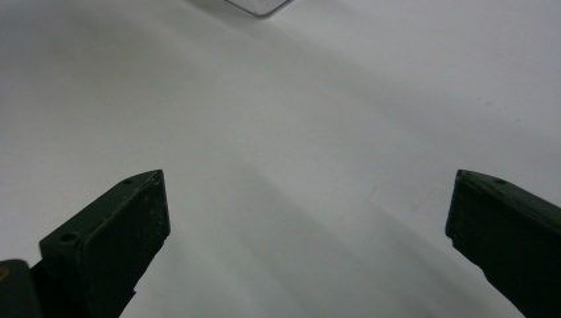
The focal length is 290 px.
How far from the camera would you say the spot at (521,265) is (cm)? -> I'd estimate 6.3 cm.
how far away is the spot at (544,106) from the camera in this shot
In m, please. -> 0.146 m, roughly.
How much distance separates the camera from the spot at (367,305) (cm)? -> Roughly 10.9 cm.
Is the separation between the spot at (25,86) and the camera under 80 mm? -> No
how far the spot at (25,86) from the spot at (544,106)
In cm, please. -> Roughly 31.3 cm in a straight line.
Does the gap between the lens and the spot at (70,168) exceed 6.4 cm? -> Yes
